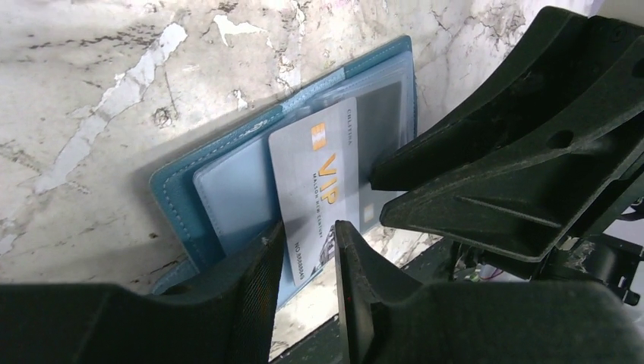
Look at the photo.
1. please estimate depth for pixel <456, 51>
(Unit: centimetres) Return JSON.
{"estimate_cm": 23.7}
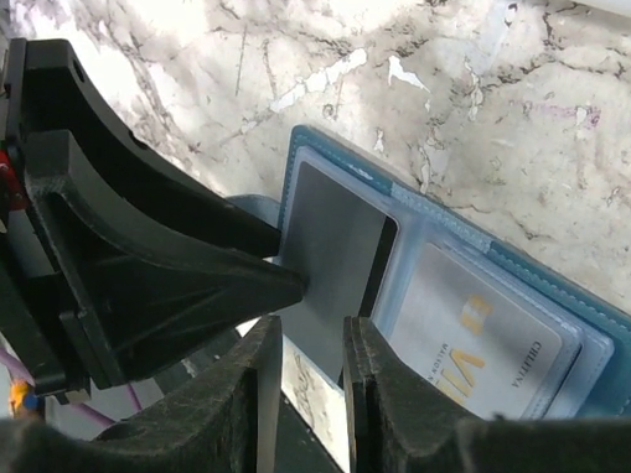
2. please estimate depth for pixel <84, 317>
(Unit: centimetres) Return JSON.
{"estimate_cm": 17.3}
